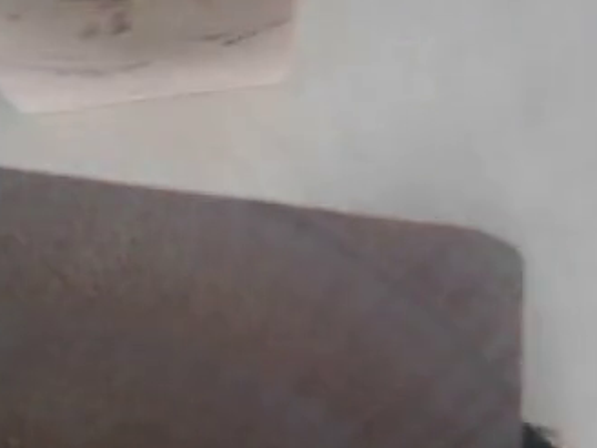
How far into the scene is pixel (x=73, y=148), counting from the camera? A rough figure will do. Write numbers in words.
two hundred fifty-six millimetres
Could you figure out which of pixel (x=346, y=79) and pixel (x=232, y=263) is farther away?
pixel (x=346, y=79)
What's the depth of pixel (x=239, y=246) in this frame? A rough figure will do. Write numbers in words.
ninety-two millimetres
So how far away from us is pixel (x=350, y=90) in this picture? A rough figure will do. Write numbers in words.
two hundred sixty-three millimetres
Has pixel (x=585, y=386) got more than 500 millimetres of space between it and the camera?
nope
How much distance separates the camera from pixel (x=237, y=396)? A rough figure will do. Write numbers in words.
eighty-nine millimetres
